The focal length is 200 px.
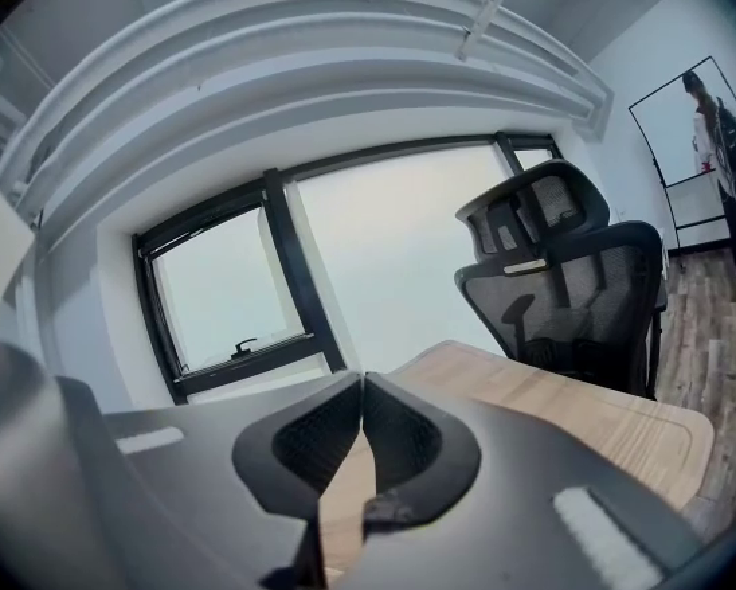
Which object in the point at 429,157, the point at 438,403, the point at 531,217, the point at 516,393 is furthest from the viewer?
the point at 429,157

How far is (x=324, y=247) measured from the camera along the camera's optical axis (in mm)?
1002

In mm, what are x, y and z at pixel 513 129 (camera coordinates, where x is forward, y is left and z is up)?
(1108, -1196, 1294)

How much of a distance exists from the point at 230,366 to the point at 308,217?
0.87 meters

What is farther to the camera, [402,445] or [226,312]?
[226,312]

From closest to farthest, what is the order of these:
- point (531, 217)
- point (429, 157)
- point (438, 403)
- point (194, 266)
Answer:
1. point (438, 403)
2. point (531, 217)
3. point (194, 266)
4. point (429, 157)

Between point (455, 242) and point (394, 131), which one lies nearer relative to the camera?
point (394, 131)

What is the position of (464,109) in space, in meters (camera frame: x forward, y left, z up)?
(0.805, -0.554, 1.026)

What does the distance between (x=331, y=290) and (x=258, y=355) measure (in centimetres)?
48.5

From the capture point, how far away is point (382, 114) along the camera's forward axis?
73.8 cm

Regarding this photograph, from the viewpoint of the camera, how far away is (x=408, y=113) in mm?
767

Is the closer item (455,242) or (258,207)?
(258,207)

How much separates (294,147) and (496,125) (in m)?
1.41

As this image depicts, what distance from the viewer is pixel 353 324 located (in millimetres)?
1030

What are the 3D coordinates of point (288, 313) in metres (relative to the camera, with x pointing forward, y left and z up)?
(0.985, 0.402, -0.100)

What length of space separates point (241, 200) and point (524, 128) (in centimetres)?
217.0

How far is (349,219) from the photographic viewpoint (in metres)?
1.02

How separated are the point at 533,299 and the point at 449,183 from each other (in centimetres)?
102.2

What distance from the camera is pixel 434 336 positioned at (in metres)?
1.10

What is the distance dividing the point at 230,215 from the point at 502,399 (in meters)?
1.28

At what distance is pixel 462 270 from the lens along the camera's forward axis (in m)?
0.55

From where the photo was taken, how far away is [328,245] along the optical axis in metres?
1.00

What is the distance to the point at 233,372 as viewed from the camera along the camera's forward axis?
88.8 centimetres
